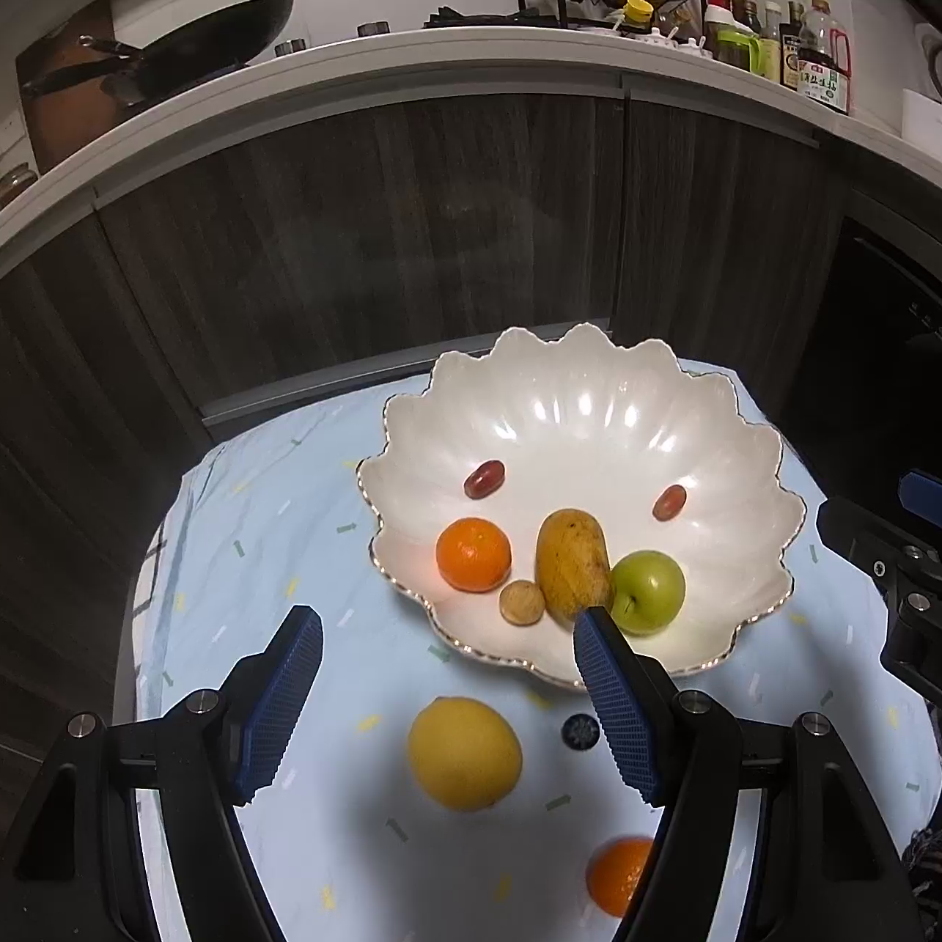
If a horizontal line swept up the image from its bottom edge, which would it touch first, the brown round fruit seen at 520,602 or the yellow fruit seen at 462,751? the yellow fruit
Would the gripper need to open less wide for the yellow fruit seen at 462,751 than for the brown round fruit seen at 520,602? no
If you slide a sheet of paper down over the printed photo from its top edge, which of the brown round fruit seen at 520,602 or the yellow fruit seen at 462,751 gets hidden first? the brown round fruit
